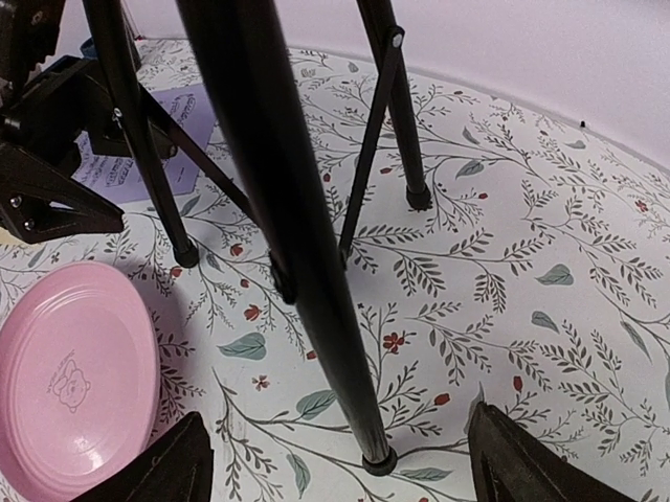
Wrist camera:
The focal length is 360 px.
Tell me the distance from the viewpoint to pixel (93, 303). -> 9.5in
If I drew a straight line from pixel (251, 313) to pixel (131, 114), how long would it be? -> 6.0in
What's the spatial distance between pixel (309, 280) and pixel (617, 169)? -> 14.4in
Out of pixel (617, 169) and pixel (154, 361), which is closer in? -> pixel (154, 361)
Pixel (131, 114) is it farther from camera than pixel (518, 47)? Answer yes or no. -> no
